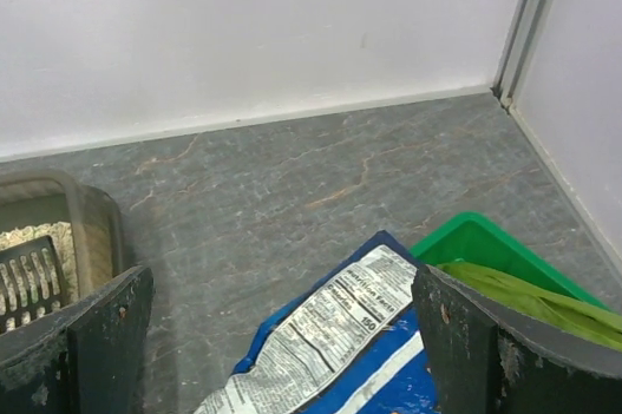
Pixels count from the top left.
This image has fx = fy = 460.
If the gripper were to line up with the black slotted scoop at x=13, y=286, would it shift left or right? left
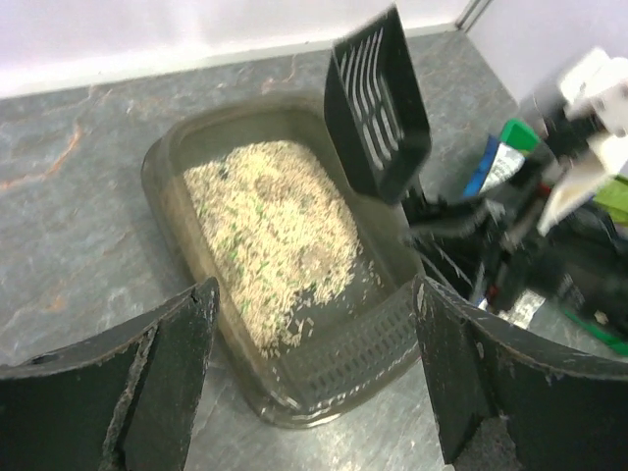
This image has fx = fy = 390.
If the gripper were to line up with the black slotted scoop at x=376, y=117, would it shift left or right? right
